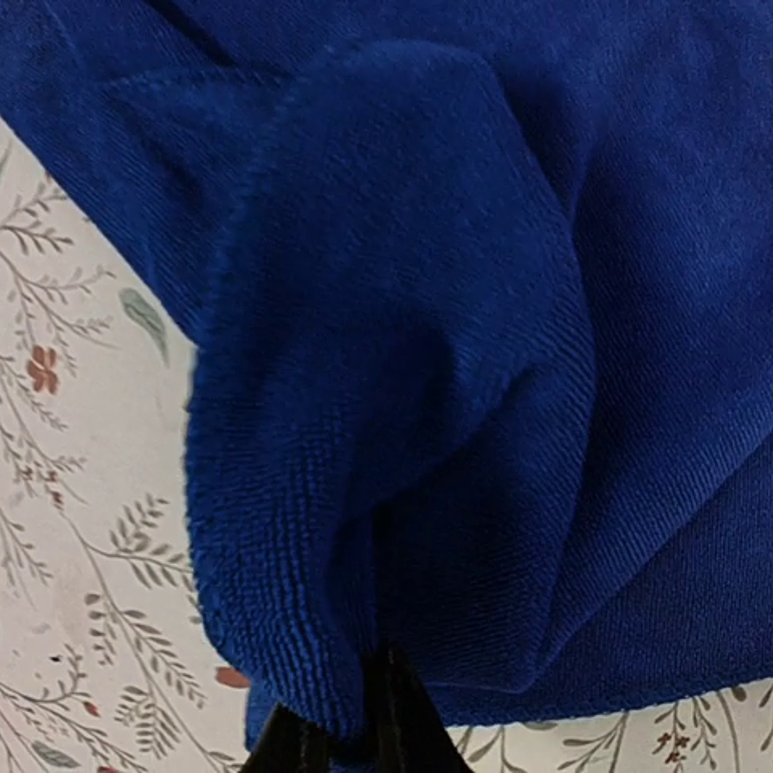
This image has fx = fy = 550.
Q: Right or left: which way to slide the gripper toward the blue towel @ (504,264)?
[A] left
[B] right
A: B
Q: How far must you still advance to be level with the blue towel?
A: 3.4 cm
Q: What's the vertical misalignment between the gripper heading and the blue towel, seen in the wrist cam?
[A] up 6.6 cm
[B] down 6.6 cm
A: A
